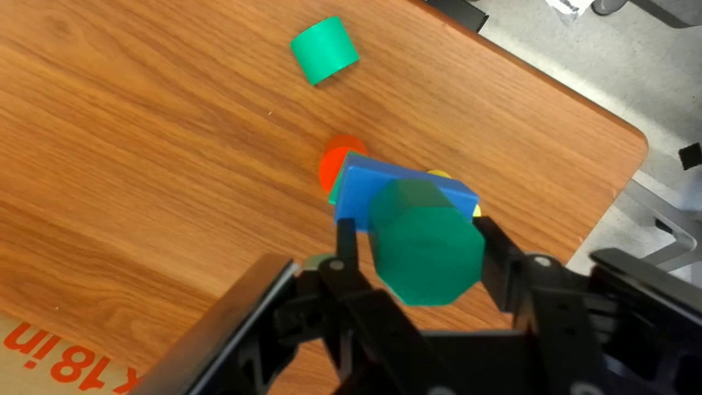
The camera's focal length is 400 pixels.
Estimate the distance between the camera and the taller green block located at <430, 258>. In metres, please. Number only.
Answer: 0.139
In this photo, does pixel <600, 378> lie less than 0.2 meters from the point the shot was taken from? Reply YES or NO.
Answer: YES
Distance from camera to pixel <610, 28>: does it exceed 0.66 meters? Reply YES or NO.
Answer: YES
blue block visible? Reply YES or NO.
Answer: YES
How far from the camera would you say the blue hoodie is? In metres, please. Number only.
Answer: not in view
